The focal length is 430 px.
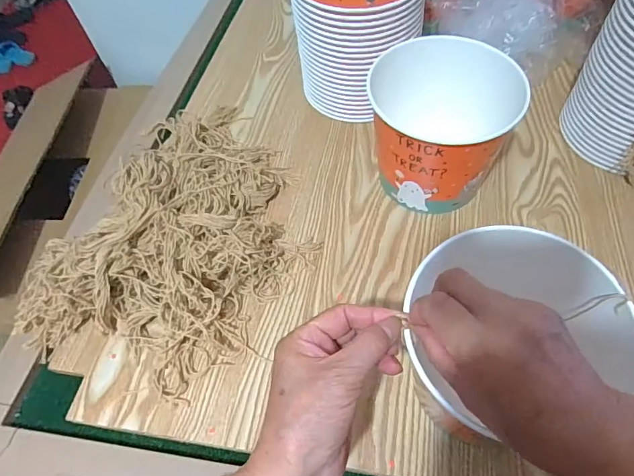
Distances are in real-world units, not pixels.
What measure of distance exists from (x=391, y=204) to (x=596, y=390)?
0.335 metres

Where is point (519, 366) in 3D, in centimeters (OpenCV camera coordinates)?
(10.4, 6.6, 21.0)

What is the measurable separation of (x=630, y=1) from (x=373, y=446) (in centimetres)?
51.6

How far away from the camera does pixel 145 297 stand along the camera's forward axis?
460 mm

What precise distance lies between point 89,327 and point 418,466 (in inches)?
14.06

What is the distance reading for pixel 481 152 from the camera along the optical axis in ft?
1.380

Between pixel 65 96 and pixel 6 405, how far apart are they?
0.839m

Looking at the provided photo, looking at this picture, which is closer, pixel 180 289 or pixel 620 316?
pixel 620 316

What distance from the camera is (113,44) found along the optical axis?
1230mm

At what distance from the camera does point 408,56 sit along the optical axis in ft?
1.631

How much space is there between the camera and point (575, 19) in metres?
0.620

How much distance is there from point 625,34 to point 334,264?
0.402 m

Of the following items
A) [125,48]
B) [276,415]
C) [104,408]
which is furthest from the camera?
[125,48]

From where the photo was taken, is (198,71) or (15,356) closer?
(15,356)

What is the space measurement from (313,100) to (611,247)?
42.4 cm

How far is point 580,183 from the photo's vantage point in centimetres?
52.1

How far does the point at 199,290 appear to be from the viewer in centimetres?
43.6

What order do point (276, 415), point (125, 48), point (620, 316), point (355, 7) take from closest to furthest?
point (276, 415) < point (620, 316) < point (355, 7) < point (125, 48)

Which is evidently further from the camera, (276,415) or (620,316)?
(620,316)

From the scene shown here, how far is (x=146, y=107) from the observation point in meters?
0.683

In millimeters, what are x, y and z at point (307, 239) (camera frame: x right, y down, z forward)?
(-9, 3, 507)

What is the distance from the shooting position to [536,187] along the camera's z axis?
0.523 meters

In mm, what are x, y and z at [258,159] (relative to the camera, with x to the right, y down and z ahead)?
(-73, -103, 576)
